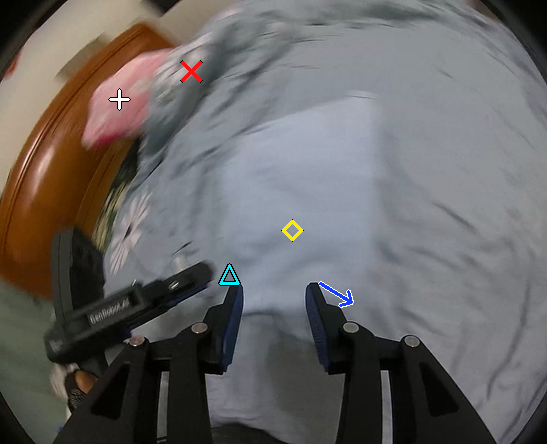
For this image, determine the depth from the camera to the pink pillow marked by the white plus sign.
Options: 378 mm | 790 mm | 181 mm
378 mm
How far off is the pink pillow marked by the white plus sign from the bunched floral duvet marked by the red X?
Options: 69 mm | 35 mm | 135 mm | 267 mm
267 mm
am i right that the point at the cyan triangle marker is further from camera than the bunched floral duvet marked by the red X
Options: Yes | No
No
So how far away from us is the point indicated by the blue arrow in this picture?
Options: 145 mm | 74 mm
145 mm
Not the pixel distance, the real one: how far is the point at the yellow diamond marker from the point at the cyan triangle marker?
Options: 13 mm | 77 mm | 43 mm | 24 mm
77 mm
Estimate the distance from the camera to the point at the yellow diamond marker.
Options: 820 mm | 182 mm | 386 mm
182 mm
